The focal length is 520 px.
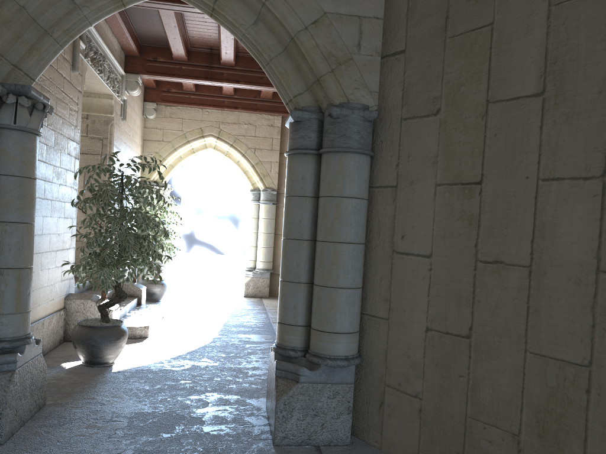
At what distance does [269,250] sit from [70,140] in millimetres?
4296

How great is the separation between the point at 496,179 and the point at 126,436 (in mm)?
2172

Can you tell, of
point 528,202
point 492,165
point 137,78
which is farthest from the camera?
point 137,78

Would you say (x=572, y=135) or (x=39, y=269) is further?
(x=39, y=269)

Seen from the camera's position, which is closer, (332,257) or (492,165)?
(492,165)

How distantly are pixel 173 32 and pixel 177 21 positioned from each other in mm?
308

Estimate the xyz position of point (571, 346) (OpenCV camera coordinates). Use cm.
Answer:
(99, 35, 193)

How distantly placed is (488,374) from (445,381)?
0.76 feet

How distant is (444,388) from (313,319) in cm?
75

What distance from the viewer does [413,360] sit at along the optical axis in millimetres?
2536

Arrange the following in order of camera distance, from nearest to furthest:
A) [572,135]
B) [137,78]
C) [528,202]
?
[572,135]
[528,202]
[137,78]

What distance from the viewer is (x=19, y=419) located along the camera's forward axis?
267 cm

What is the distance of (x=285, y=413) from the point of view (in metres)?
2.67

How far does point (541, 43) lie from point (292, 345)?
183cm

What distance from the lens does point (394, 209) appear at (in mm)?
2668

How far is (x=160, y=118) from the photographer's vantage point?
8144 mm

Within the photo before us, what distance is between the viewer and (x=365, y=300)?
282 cm

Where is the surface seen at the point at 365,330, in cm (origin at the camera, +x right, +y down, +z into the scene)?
(34, 43, 281)

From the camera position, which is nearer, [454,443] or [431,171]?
[454,443]

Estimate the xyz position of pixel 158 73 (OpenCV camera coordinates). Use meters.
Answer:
(-1.80, -2.23, 6.56)

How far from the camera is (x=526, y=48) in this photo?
83.1 inches

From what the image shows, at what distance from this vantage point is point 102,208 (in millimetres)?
3850

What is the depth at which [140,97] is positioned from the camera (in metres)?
7.69
